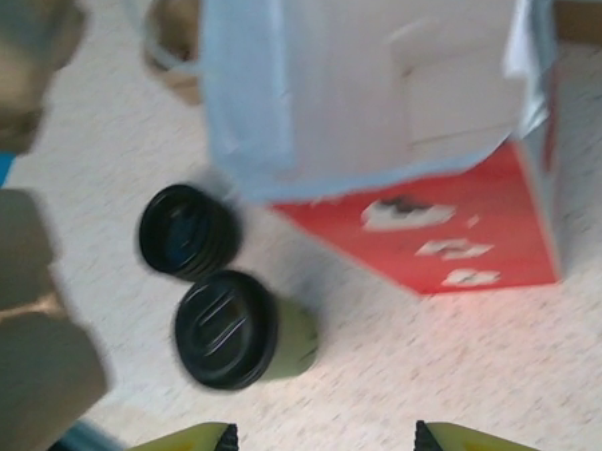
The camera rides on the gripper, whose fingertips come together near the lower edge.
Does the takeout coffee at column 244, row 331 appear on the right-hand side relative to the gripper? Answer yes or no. No.
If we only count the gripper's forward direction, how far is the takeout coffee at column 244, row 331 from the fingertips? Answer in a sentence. To be level with the takeout coffee at column 244, row 331, the gripper must still advance 22.5 cm.
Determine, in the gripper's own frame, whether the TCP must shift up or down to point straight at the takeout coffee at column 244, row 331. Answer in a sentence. For pointing at the takeout coffee at column 244, row 331, the required vertical shift in the tool frame is down.
